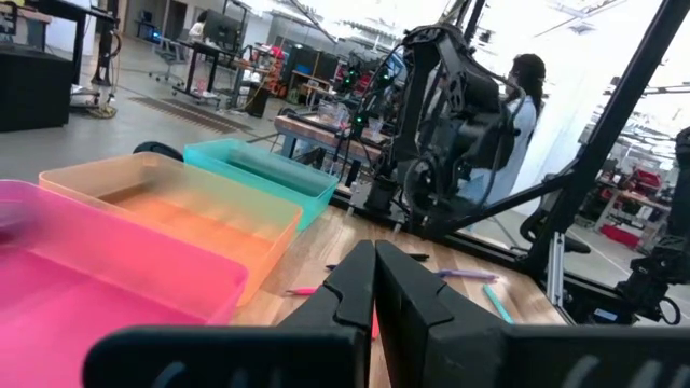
> How much do I need to move up or down, in my own frame, to center the gripper on the pink bin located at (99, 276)?
1: 13.4 centimetres up 2: 13.4 centimetres down
2: 13.4 centimetres down
> Left of the end effector or right of it, where's the pink bin?
1: left 2: right
1: left
> depth from camera for the pink bin
1: 34.1 centimetres 2: 13.8 centimetres 3: 53.8 centimetres 4: 21.7 centimetres
1: 34.1 centimetres
